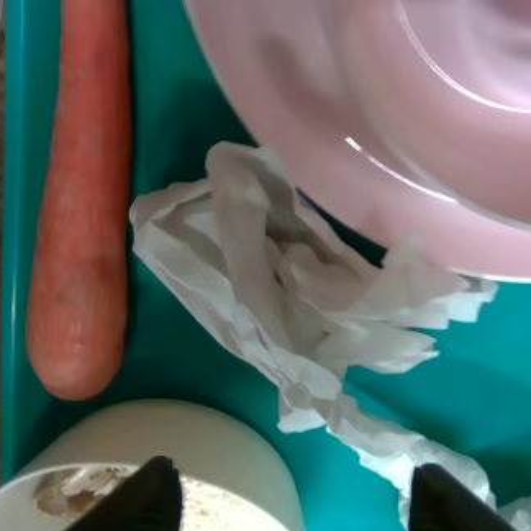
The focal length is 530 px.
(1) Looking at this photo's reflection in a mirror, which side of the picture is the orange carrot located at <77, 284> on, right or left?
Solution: right
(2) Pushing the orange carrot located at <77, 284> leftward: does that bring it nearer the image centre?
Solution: no
